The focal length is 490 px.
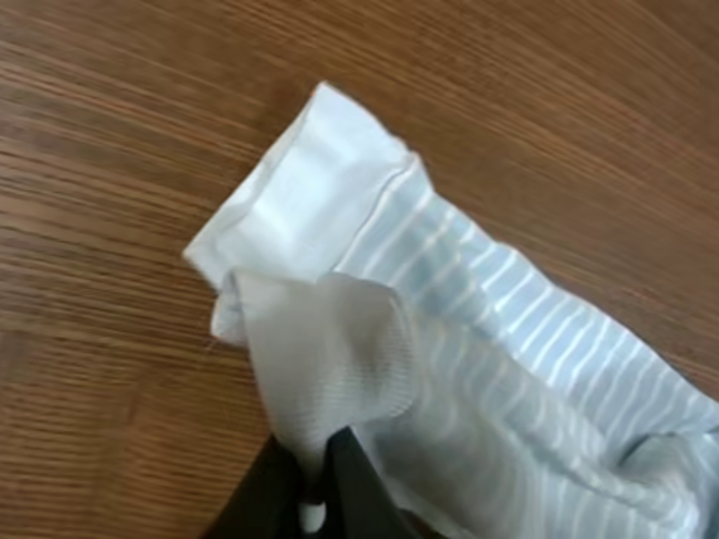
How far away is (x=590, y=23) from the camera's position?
0.201 metres

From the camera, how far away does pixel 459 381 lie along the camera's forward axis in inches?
6.63

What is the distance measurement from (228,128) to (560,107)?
0.130 m

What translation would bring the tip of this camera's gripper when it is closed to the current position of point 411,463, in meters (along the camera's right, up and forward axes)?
(0.026, -0.030, 0.067)

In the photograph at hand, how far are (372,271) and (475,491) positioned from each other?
83 mm

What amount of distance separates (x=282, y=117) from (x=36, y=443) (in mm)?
114

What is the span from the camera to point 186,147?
0.136m

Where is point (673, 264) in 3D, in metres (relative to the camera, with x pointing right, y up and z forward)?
(0.136, 0.002, 0.223)

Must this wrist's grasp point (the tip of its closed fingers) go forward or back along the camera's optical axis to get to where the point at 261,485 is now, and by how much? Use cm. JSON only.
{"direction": "back", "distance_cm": 2.9}

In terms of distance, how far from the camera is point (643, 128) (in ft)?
0.704

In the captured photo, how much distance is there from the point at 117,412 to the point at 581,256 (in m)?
0.176

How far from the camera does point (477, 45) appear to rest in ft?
0.584

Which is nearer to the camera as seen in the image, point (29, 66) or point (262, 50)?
point (29, 66)

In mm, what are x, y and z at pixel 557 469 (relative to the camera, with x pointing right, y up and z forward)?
(71, -72, 181)

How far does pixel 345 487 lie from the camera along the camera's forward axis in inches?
2.60

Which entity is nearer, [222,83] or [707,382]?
[222,83]

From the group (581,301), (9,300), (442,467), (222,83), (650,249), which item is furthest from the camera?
(650,249)

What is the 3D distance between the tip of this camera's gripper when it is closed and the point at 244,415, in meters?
0.056

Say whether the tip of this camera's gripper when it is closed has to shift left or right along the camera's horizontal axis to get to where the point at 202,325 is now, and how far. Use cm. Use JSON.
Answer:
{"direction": "left", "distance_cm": 3.6}

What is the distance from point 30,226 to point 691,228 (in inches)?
10.11

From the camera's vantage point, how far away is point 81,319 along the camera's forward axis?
124 millimetres

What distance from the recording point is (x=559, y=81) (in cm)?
19.5

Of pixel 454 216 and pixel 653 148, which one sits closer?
pixel 454 216

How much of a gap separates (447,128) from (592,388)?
4.62 inches

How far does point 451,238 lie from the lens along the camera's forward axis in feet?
0.545

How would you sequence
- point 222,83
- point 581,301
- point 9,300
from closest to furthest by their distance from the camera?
point 9,300
point 222,83
point 581,301

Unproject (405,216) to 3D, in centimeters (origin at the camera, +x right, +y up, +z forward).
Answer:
(1.4, 1.7, 15.8)
